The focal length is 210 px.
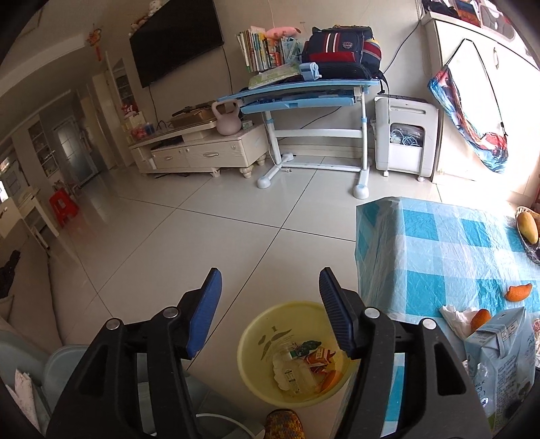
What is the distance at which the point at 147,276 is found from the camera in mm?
890

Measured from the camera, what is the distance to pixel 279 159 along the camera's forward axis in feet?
4.59

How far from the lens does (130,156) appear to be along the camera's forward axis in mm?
2957

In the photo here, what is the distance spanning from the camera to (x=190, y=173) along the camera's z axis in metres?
1.76

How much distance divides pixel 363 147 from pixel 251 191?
0.72 metres

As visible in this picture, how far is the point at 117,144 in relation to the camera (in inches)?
108.71

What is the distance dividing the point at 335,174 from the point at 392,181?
357 mm

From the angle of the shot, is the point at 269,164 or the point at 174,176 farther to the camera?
the point at 174,176

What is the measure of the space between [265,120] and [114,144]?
3.23 metres

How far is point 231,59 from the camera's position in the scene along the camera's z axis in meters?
1.20

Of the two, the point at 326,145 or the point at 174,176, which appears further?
the point at 174,176

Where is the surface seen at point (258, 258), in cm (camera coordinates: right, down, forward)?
(-4.2, 16.1, 84.6)

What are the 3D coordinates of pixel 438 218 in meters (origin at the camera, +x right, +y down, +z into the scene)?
(0.260, -0.002, 0.241)

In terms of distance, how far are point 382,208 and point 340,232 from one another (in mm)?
544

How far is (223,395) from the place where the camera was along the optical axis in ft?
1.44

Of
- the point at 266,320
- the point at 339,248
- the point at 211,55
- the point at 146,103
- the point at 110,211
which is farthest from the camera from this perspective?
the point at 146,103

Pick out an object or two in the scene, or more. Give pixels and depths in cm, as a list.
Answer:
- yellow basin [292,351]: 46.6 cm

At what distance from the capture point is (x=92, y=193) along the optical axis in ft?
8.24
